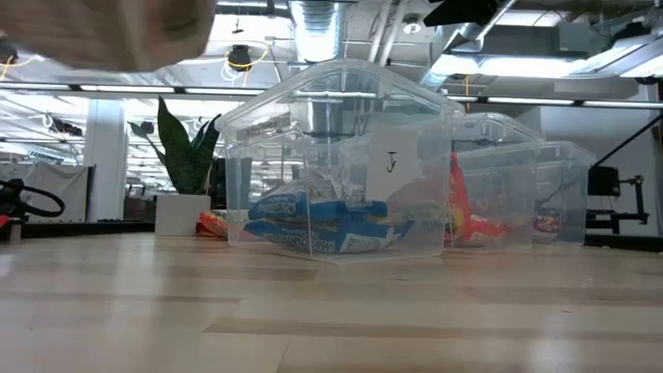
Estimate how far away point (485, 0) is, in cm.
46.5
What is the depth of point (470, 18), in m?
0.44
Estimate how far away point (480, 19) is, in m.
0.45
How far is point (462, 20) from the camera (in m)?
0.45
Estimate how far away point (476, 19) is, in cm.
44.9
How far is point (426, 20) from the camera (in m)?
0.44
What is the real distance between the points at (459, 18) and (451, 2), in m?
0.02
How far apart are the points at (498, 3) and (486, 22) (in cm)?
2.9
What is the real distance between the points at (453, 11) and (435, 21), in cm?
2.5
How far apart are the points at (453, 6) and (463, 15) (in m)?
0.02
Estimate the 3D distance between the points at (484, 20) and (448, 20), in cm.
6.0
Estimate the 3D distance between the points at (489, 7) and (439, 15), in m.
0.08
